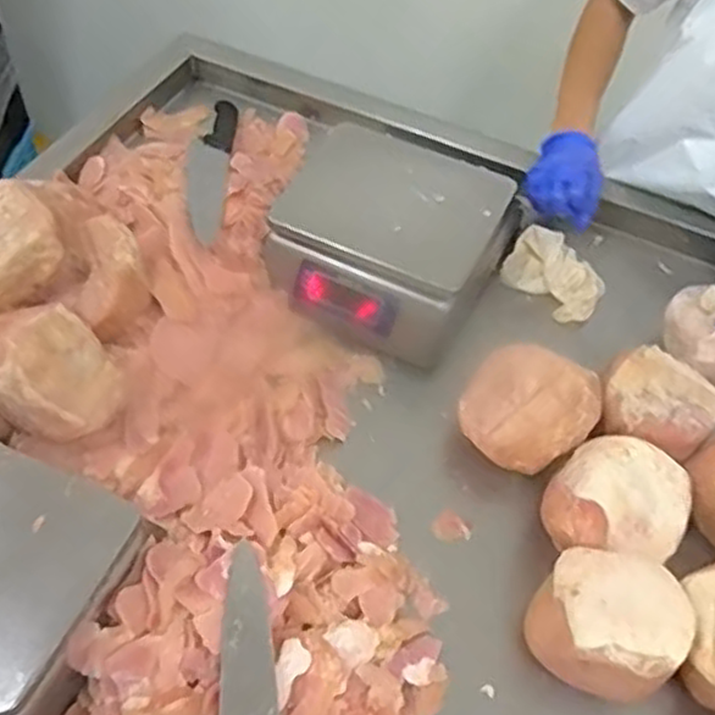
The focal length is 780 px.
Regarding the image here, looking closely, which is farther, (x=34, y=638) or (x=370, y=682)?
(x=370, y=682)

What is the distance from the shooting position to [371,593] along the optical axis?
68.8cm

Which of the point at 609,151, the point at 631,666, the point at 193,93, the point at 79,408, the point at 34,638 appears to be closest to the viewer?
the point at 34,638

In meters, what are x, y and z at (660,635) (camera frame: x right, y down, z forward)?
(0.238, 0.219, 0.622)

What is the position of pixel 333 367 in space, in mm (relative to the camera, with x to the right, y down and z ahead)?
(-27, 12, 872)

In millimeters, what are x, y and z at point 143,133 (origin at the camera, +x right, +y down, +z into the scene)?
(-290, -301, 1062)

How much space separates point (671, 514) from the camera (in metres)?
0.736

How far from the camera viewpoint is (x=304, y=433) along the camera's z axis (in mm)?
804

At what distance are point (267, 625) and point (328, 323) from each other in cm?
37.3

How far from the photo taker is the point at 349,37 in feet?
6.944

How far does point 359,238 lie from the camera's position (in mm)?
851

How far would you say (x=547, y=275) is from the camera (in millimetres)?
955

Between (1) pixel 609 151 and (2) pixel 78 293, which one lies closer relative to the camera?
(2) pixel 78 293

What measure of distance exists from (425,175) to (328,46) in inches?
54.06

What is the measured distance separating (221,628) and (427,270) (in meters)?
0.425

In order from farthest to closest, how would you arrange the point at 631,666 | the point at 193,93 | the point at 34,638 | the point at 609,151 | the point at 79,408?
the point at 193,93 > the point at 609,151 > the point at 79,408 > the point at 631,666 > the point at 34,638

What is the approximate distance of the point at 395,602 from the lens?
0.699 m

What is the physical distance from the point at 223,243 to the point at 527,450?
392 mm

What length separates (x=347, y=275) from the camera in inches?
33.83

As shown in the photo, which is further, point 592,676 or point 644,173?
point 644,173

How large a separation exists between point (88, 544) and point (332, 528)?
0.227m

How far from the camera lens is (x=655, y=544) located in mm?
727

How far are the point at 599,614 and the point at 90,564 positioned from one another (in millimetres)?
409
